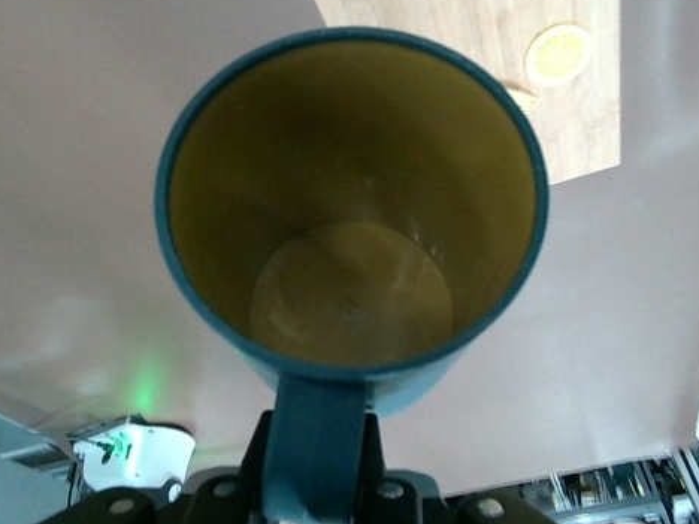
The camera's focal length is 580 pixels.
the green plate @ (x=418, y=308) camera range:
not in view
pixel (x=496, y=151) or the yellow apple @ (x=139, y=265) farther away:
not in frame
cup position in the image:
(x=351, y=218)
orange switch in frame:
false
